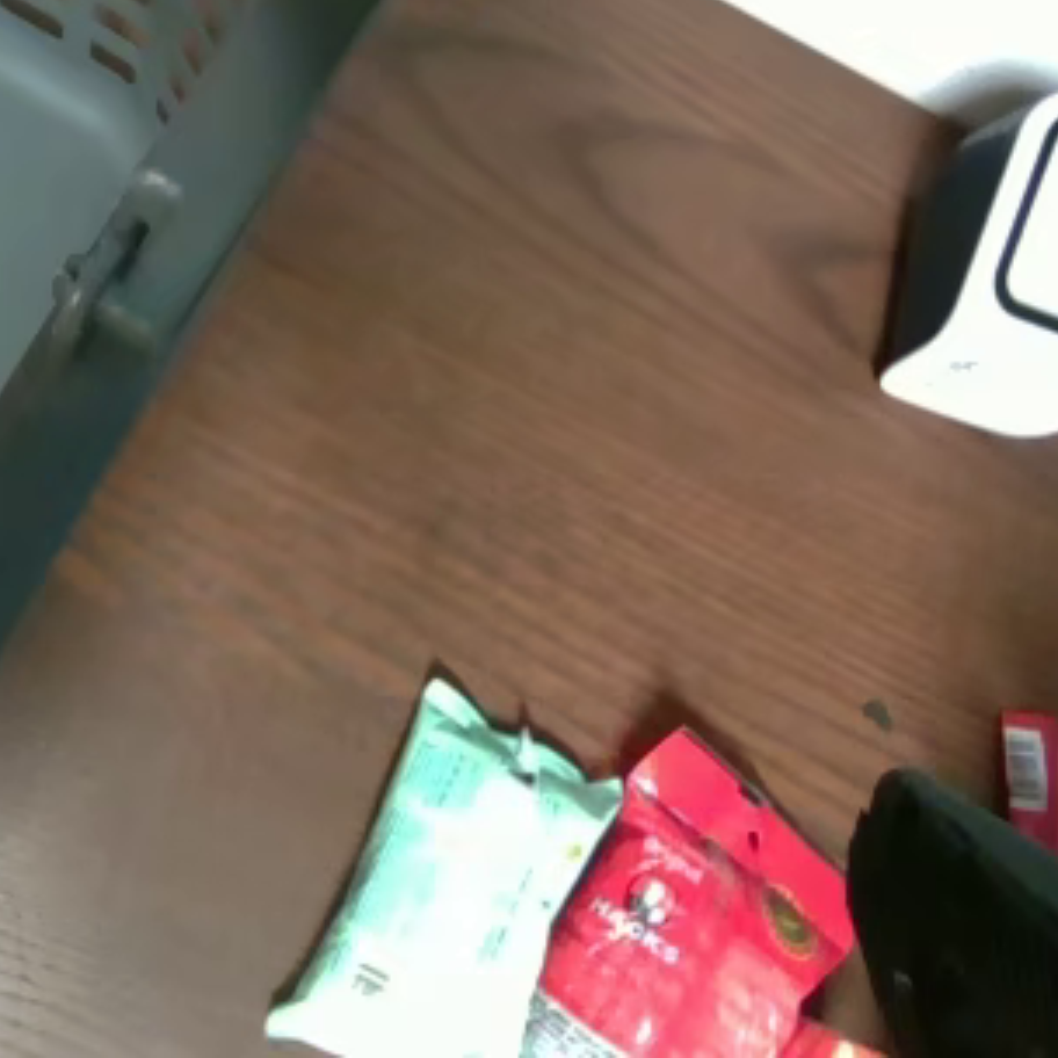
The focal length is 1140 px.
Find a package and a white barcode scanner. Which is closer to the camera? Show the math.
Package: pixel (415, 990), depth: about 38.0 cm
White barcode scanner: pixel (1056, 210), depth: about 44.3 cm
Comparison: 38.0 < 44.3
Closer: package
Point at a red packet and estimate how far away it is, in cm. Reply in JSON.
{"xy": [1031, 732], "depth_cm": 48.2}
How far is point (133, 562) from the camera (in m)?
0.41
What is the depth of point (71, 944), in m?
0.38
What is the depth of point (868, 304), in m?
0.51
